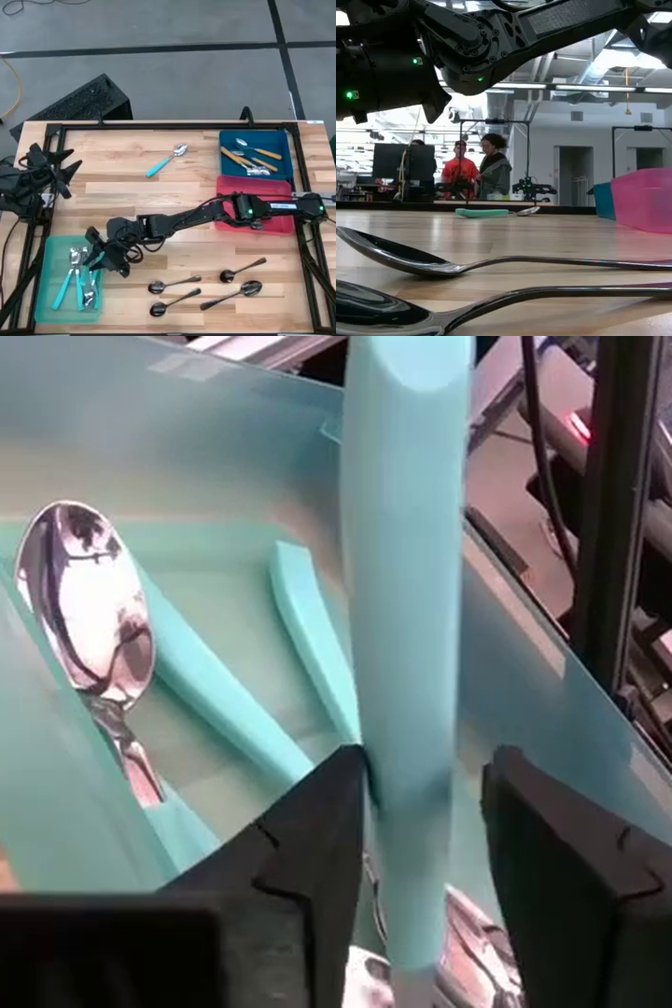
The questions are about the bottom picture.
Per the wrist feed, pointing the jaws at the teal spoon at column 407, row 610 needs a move up.
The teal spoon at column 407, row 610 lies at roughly 0.087 meters from the camera.
